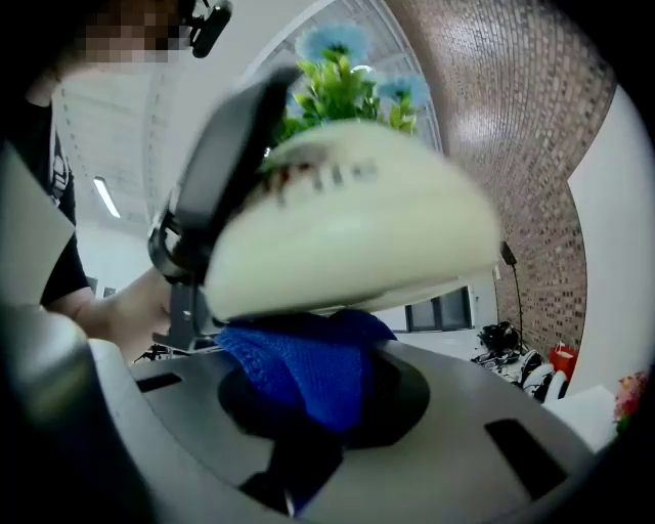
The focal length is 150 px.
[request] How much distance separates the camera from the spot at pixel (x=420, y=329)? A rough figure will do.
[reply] The depth is 4.2 metres.
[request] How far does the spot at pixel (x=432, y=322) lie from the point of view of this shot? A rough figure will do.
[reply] I'd estimate 4.0 metres.
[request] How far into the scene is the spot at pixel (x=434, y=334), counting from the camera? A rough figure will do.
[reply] Close to 3.8 metres.
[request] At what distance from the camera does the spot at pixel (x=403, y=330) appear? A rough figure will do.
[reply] I'd estimate 4.4 metres.
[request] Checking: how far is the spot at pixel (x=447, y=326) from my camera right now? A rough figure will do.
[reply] 3.7 metres from the camera.
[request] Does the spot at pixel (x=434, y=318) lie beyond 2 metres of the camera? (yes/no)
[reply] Yes.
